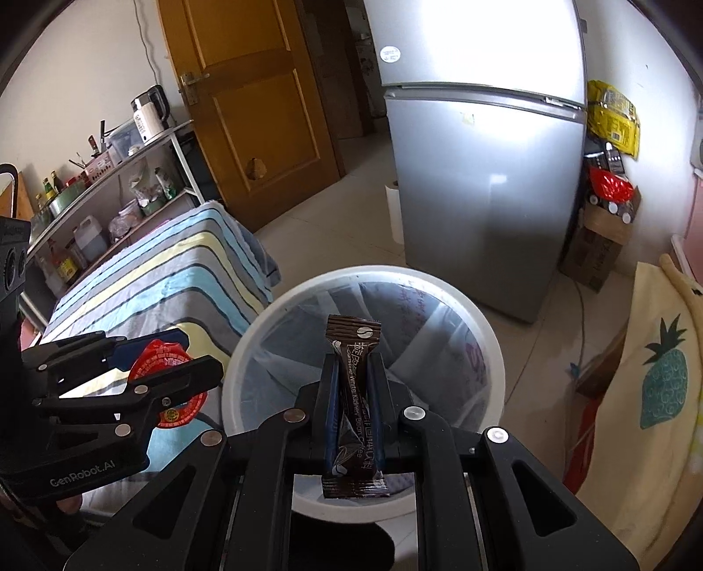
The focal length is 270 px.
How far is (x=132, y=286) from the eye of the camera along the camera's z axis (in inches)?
12.42

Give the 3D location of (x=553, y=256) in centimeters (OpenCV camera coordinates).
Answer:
(46.2, -9.0, 48.3)

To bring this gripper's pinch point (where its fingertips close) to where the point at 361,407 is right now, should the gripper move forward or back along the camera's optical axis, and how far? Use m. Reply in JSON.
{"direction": "back", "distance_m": 0.028}

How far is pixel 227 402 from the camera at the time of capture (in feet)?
0.67

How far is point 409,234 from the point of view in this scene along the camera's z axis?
81.4 cm

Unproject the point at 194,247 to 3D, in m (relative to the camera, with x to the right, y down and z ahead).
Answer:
(-0.224, -0.070, 0.340)

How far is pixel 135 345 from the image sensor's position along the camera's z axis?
0.12 metres

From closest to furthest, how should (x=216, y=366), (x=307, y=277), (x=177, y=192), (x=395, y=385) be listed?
(x=395, y=385) → (x=216, y=366) → (x=307, y=277) → (x=177, y=192)

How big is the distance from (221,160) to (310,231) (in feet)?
1.94

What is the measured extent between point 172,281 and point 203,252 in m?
0.07

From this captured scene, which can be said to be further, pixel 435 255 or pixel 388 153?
pixel 388 153

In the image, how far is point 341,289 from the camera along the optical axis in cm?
29.6

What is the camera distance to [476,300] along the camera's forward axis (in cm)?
76.2

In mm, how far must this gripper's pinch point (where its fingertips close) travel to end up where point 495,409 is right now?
112

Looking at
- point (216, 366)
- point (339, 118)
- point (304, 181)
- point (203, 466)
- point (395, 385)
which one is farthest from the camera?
point (339, 118)

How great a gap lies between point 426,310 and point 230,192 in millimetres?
1288

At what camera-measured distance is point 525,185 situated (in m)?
0.43

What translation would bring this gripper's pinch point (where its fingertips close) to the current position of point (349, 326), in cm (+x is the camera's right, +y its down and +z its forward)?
(-0.2, -2.2, 0.0)

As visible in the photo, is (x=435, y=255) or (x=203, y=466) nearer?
(x=203, y=466)

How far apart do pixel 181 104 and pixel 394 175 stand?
132.3 cm

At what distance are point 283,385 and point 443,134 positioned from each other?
577 mm

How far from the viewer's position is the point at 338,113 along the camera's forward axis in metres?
2.36

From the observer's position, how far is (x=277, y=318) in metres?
0.28

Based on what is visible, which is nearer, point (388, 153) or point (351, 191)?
point (351, 191)

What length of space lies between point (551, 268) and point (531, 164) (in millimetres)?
253

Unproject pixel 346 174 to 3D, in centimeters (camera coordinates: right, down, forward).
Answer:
(-2.8, -85.1, 176.2)

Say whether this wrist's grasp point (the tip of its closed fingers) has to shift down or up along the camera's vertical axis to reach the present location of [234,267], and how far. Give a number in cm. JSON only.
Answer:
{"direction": "up", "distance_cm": 8.7}
